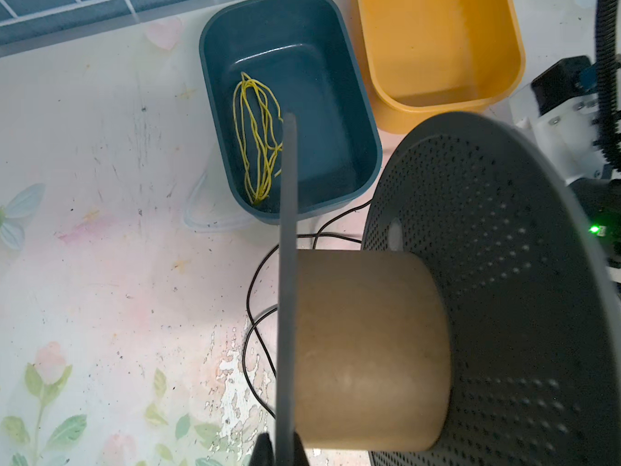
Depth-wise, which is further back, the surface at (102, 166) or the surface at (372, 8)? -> The surface at (372, 8)
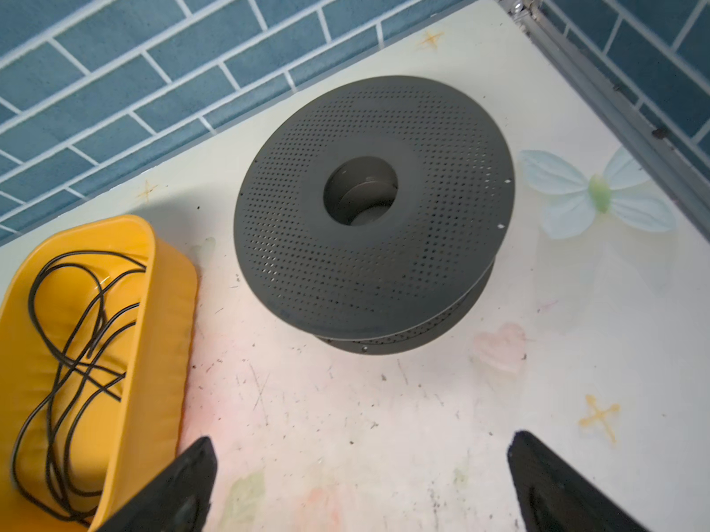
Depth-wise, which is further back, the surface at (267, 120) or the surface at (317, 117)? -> The surface at (267, 120)
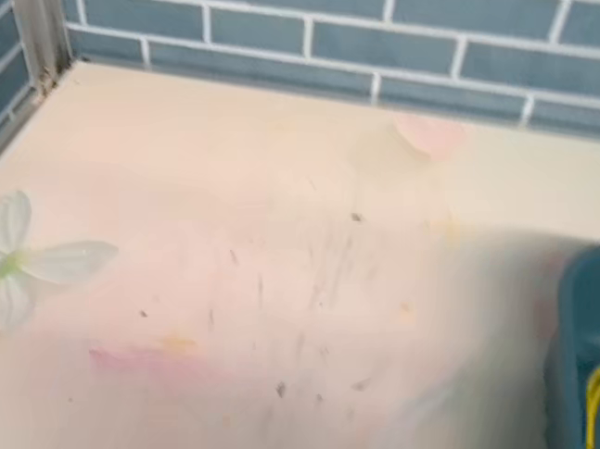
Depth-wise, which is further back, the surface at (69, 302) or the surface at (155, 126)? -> The surface at (155, 126)
